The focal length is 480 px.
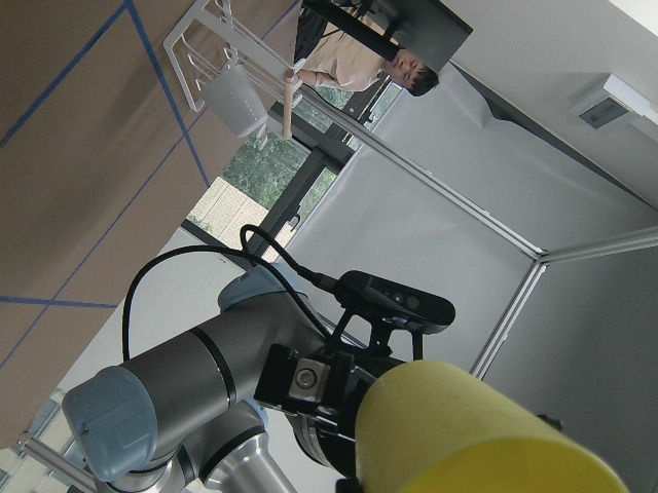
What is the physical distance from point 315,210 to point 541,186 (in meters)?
1.414

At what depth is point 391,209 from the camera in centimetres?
276.3

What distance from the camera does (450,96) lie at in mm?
2939

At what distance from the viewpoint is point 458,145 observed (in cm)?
292.5

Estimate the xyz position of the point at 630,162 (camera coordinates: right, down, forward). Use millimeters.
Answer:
(1748, -502, 2765)

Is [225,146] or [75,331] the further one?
[225,146]

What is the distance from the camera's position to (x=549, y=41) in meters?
2.360

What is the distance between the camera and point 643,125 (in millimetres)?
2388

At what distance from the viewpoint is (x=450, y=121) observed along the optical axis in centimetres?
293.1

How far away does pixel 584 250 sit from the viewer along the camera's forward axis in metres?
1.201

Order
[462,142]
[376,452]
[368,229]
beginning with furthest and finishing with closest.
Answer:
1. [462,142]
2. [368,229]
3. [376,452]

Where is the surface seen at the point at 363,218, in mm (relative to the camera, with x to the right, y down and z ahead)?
(194, -178, 2738)

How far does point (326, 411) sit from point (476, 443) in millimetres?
105

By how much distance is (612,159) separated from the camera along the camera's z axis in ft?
9.299

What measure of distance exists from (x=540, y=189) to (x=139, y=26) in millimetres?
2811

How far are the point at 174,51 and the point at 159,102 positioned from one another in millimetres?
94

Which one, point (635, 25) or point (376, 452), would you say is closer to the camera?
point (376, 452)

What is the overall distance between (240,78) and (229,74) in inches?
0.59

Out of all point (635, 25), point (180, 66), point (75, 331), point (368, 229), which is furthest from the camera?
point (368, 229)

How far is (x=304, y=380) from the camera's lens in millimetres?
216

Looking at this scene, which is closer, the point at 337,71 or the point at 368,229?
the point at 337,71

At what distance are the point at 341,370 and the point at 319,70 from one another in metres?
2.449

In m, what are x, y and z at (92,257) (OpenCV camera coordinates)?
(-0.444, 0.015, 0.894)
